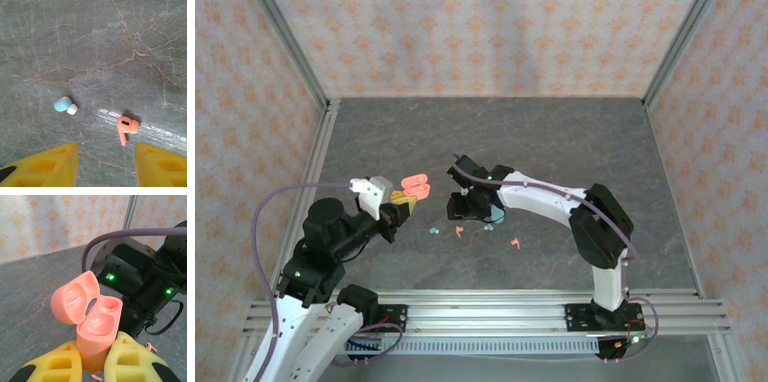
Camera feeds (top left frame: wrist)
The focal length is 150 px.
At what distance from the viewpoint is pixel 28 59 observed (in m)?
0.20

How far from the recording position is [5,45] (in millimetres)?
210

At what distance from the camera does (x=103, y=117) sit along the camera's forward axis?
0.17 meters

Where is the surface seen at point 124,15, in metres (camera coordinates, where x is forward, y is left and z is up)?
(0.130, -0.028, 0.068)

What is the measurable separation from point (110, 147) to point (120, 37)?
4.57 inches

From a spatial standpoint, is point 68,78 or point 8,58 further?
point 8,58

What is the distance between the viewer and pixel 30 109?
0.716 feet

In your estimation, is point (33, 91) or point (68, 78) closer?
point (68, 78)

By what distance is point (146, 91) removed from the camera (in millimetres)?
137

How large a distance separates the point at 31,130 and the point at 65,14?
0.544 feet

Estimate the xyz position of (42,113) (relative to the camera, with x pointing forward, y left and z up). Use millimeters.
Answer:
(208, 67, -26)

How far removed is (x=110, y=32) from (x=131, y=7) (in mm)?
27

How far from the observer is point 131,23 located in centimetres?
12.9

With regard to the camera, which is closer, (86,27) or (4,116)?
(86,27)

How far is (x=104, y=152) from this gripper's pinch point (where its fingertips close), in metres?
0.09

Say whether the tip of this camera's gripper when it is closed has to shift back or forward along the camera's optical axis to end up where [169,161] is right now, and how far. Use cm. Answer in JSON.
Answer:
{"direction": "back", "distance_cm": 2.5}

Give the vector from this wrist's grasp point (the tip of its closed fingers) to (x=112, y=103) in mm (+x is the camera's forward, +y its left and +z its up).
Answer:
(63, -12, 24)

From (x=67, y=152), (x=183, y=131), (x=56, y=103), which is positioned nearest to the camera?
(x=67, y=152)

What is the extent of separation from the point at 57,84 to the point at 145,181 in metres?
0.14

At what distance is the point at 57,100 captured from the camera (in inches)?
7.50

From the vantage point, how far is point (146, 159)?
0.07 metres

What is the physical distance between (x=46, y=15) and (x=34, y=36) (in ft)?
0.10

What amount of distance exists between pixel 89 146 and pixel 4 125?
15.9 cm

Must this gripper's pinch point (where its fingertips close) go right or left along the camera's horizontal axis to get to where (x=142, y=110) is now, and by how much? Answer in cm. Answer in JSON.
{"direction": "right", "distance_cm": 3.9}

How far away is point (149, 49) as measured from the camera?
128mm

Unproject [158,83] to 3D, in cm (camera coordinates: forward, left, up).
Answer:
(13.1, -5.8, 0.9)

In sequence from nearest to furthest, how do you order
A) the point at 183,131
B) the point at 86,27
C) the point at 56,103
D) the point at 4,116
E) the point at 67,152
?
the point at 67,152, the point at 183,131, the point at 86,27, the point at 56,103, the point at 4,116
